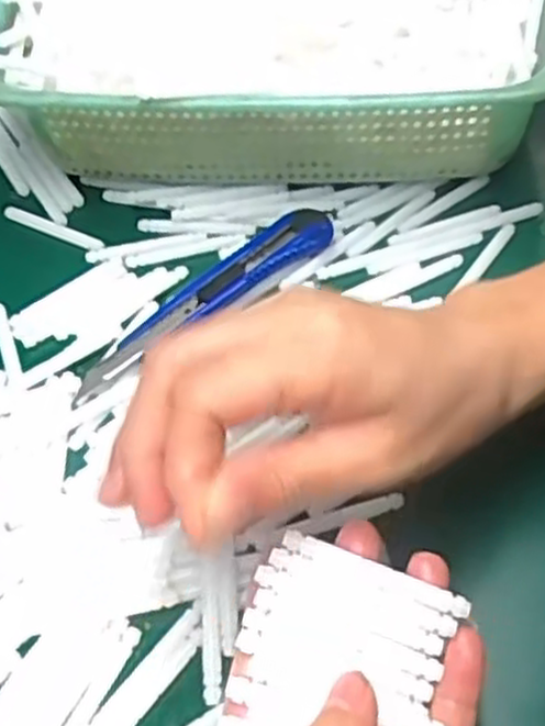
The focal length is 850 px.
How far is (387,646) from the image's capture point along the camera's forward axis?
0.256 metres

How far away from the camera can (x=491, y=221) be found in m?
0.406

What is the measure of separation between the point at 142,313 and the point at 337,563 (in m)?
0.174

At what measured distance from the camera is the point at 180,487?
0.770 feet

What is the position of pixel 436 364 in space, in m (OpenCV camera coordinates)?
(0.049, 0.000, 0.251)

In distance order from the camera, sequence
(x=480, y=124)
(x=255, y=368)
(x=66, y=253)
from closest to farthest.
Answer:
(x=255, y=368) → (x=480, y=124) → (x=66, y=253)

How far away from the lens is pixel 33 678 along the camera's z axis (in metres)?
0.308

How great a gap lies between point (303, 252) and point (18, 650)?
0.201m

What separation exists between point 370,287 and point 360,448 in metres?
0.162

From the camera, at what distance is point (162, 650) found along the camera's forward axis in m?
0.310

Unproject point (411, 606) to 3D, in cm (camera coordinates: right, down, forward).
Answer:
(4.2, 7.3, 25.8)

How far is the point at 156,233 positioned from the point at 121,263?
2.4 cm

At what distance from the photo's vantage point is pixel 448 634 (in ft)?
0.840

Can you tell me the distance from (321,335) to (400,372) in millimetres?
26

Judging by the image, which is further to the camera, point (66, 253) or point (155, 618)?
point (66, 253)

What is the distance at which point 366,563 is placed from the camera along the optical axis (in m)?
0.262

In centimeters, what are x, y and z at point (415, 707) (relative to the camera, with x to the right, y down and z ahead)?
(4.2, 10.0, 25.2)

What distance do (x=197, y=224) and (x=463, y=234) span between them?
0.132 meters

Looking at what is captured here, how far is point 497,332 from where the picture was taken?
273 millimetres

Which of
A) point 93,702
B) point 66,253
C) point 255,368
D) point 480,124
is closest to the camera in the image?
point 255,368

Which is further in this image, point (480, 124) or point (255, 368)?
point (480, 124)

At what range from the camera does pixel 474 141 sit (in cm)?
38.3

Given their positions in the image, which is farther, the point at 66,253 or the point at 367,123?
the point at 66,253
